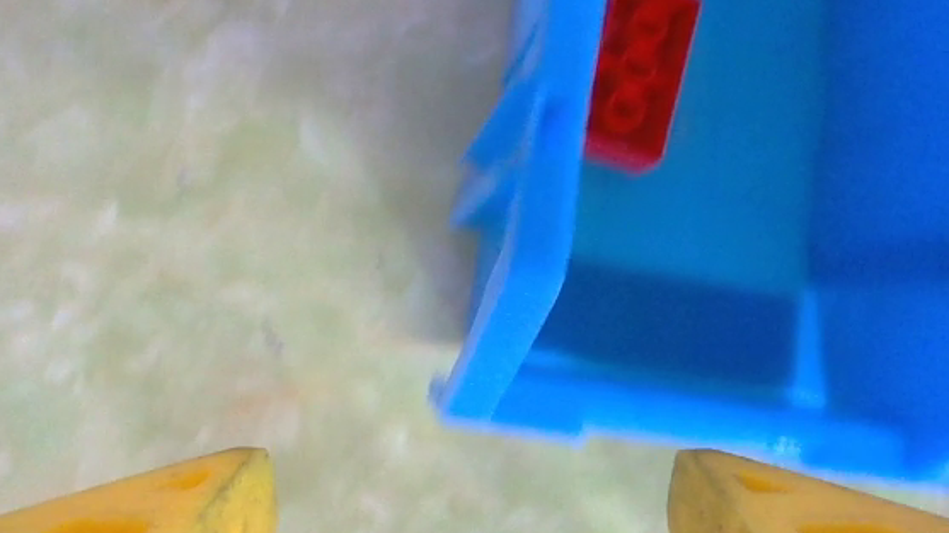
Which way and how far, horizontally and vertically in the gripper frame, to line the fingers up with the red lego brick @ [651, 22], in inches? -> Right: 2.4 inches and up: 0.9 inches
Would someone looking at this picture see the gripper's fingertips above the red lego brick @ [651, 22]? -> No
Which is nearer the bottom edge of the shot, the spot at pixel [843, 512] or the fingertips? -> The spot at pixel [843, 512]
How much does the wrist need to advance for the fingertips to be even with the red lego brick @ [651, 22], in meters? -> 0.174 meters
